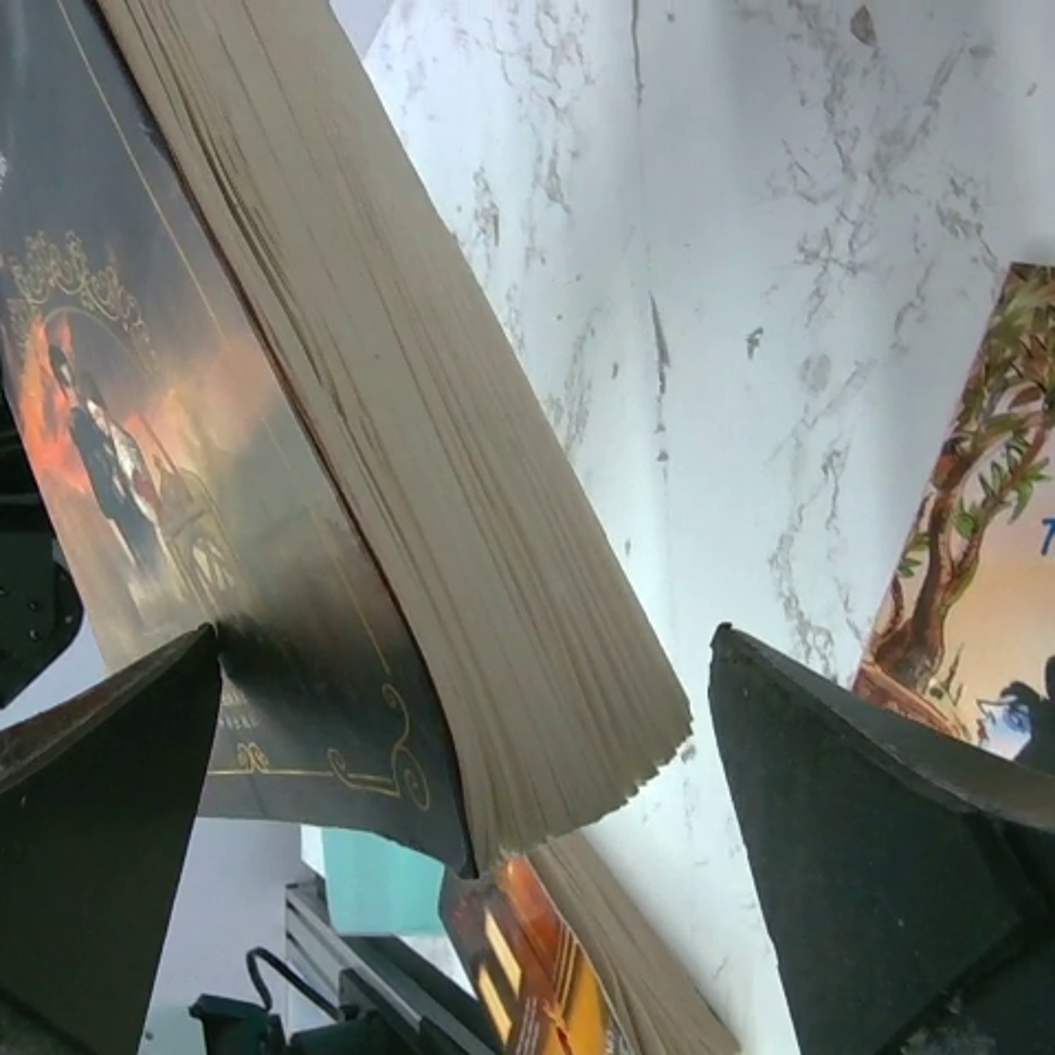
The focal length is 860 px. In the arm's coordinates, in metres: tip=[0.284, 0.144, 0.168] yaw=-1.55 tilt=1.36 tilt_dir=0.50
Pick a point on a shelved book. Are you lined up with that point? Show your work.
Shelved book: pixel (570, 968)
Going straight down, the gripper lands at: (463, 649)
Error right in the picture ≈ -0.185 m, ignoring height (the point only appears right of the landing spot because of the viewpoint)
Error up in the picture ≈ -0.117 m
Picture right, in the arm's axes = (cos(yaw), sin(yaw)) = (cos(-1.55), sin(-1.55)) = (0.021, -1.000)
Picture up, in the arm's axes = (-sin(yaw), cos(yaw)) = (1.000, 0.021)
Move = error right · picture right + error up · picture up = -0.185 · (0.021, -1.000) + (-0.117) · (1.000, 0.021) = (-0.121, 0.183) m
Goal = tip + move = (0.284, 0.144) + (-0.121, 0.183) = (0.163, 0.327) m
Distance to move = √((-0.121)² + 0.183²) = 0.219 m
Lined up (within 0.02 m)? 0.219 ≥ 0.02, so no
